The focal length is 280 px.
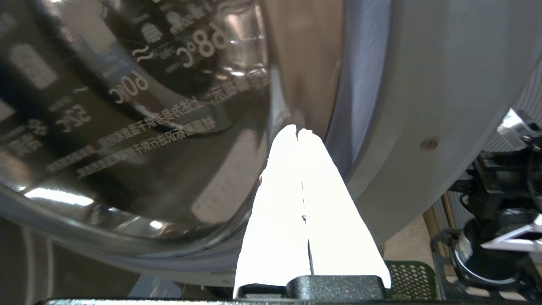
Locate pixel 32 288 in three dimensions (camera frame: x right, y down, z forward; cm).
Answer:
(-30.5, 17.3, 35.7)

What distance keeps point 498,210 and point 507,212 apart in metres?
0.01

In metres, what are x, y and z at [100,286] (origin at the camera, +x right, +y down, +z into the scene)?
(-0.253, 0.198, 0.413)

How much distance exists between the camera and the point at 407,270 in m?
1.23

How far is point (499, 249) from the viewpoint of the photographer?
455 millimetres

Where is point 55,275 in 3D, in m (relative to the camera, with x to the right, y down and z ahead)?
(-0.287, 0.163, 0.371)

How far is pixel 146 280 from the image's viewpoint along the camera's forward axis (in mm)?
476

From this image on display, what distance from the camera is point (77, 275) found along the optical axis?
392 millimetres

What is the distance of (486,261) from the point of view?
0.48 meters

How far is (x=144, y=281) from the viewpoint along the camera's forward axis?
0.47 meters

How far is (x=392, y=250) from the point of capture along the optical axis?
156.0 cm

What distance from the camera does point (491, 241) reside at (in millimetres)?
446

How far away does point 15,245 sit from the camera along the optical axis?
0.35 m
